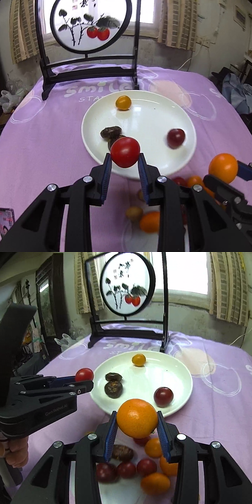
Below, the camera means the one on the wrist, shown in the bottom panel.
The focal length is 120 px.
So which is further, the orange at (136,418) or the spot at (169,313)? The spot at (169,313).
Camera distance of the spot at (165,328)? 15.7 inches.
what depth is the spot at (167,443) at 2.7 inches.
